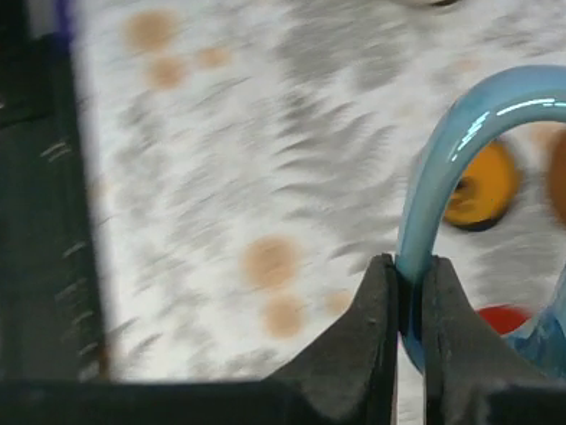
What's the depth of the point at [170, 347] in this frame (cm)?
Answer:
Its depth is about 45.6 cm.
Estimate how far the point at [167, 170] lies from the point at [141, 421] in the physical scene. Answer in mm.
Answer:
My estimate is 464 mm.
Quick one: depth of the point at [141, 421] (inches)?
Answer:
About 1.4 in.
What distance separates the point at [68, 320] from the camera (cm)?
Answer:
Approximately 46.7 cm.
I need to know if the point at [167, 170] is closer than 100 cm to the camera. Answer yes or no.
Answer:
yes
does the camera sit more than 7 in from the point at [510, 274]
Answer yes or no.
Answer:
yes
